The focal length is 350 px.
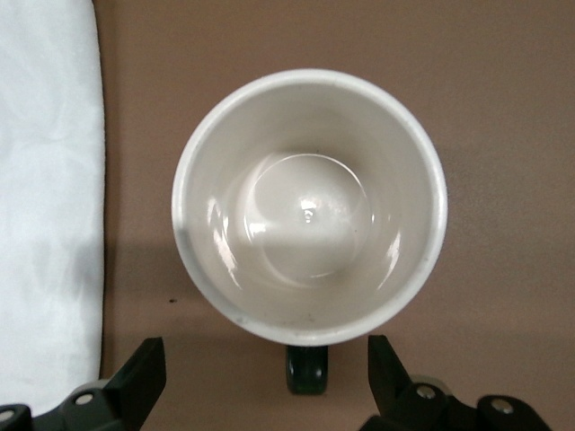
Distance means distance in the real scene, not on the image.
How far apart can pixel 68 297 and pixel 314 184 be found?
0.542 ft

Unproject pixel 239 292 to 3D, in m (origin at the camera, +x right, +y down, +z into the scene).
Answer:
(-0.020, 0.030, 0.139)

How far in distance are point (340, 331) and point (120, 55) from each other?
22.0 centimetres

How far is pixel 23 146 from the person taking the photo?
21.8cm

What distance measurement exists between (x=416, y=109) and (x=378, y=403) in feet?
0.520

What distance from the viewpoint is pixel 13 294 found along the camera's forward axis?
0.213m

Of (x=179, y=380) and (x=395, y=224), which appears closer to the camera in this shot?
(x=395, y=224)

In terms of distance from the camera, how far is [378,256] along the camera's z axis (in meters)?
0.170

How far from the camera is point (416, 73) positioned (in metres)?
0.205

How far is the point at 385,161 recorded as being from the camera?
0.148m

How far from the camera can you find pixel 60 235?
21.4 centimetres

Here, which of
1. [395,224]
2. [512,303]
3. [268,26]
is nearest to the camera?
[395,224]

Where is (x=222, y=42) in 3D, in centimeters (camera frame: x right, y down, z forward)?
(-4.3, -11.0, 21.8)

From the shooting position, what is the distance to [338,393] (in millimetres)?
198

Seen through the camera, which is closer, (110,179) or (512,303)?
(512,303)

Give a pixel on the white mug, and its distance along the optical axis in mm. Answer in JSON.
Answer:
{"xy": [310, 207], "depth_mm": 203}

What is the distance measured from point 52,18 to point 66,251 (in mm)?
150

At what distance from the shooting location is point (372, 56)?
0.208 metres
